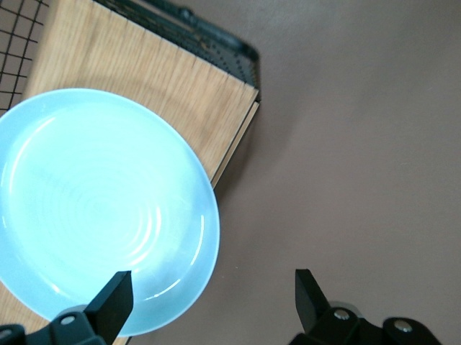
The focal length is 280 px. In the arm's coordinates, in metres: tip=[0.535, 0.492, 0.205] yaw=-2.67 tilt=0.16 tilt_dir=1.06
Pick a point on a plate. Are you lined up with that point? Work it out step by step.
Plate: at (106, 193)
Spot straight below the gripper: (220, 255)
Offset right in the image ~ -0.086 m
Offset up in the image ~ 0.037 m
Image right, in the arm's axes = (cos(yaw), sin(yaw)) = (cos(-2.67), sin(-2.67)) = (-0.891, -0.454)
Image up, in the arm's axes = (-sin(yaw), cos(yaw)) = (0.454, -0.891)
Move = offset right * image right + offset up * image up = -0.086 * (-0.891, -0.454) + 0.037 * (0.454, -0.891) = (0.093, 0.006) m
Goal = tip + move = (0.535, 0.492) + (0.093, 0.006) = (0.628, 0.498) m
Distance to move = sqrt(0.093**2 + 0.006**2) = 0.093 m
Lined up (within 0.02 m)? 0.093 >= 0.02, so no
